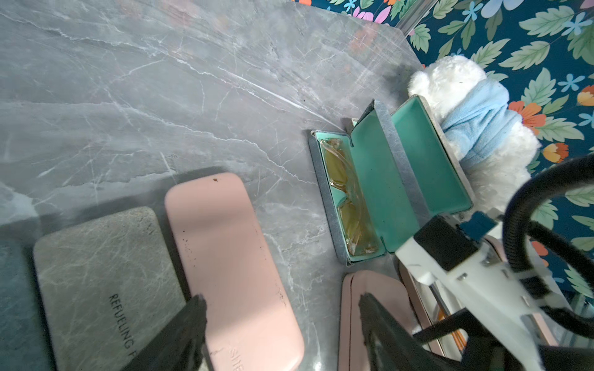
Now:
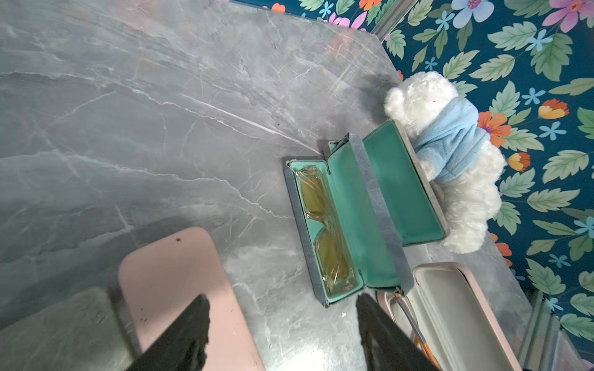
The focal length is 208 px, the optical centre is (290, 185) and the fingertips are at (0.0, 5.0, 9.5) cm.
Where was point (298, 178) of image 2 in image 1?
[323, 146]
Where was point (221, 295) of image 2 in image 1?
[252, 232]
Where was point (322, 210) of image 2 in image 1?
[345, 179]
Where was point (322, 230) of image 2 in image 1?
[344, 198]
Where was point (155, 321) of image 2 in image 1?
[194, 243]
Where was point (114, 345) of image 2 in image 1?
[161, 254]
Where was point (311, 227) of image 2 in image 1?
[334, 192]
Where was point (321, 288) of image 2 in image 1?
[343, 248]
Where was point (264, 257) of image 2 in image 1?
[289, 214]
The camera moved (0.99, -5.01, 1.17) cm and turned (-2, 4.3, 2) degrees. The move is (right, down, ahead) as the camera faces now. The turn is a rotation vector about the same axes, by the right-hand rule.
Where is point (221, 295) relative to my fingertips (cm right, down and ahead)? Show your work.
Same point in image 1: (252, 232)
Lens distortion: small
Corrected for the turn = (252, 232) rotated by (2, -4.3, -2) degrees = (238, 227)
Disparity in y = 227 - 295 = -68 px
Pixels from centre = 227 - 185 = 42 px
Depth = (focal length * move down - pixels from centre * move ahead) / disparity = (208 * (-5.01) - 42 * 1.17) / (-68) = (-1042.08 - 49.14) / (-68) = -1091.22 / (-68) = 16.0 cm
Right of the camera ≈ -5.3 cm
Down from the camera ≈ 7.9 cm
Offset = (right, down, depth) - fingertips = (-5.3, 7.9, 16.0) - (0.0, 5.0, 9.5) = (-5.3, 2.9, 6.5) cm
Between the fingers? no
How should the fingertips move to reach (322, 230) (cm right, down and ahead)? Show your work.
Same point in image 1: (344, 198)
Lens distortion: small
Corrected for the turn = (344, 198) rotated by (2, -4.3, -2) degrees = (328, 189)
Disparity in y = 189 - 230 = -41 px
Pixels from centre = 189 - 185 = 4 px
Depth = (focal length * move down - pixels from centre * move ahead) / disparity = (208 * (-5.01) - 4 * 1.17) / (-41) = (-1042.08 - 4.68) / (-41) = -1046.76 / (-41) = 25.5 cm
Right of the camera ≈ 3.9 cm
Down from the camera ≈ 5.2 cm
Offset = (right, down, depth) - fingertips = (3.9, 5.2, 25.5) - (0.0, 5.0, 9.5) = (3.9, 0.2, 16.0) cm
Between the fingers? no
